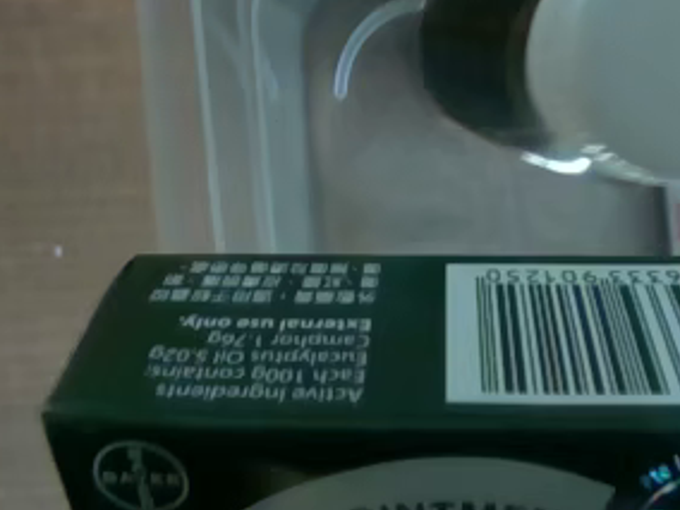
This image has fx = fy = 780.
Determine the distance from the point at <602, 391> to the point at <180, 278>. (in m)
0.041 m.
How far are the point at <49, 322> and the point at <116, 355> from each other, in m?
0.151 m.
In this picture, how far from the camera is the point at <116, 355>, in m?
0.070 m.
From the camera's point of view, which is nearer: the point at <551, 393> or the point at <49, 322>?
The point at <551, 393>.
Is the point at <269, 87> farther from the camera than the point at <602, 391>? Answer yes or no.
Yes.
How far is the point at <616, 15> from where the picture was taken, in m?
0.075 m.
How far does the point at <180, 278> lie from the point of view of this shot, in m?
0.078 m.
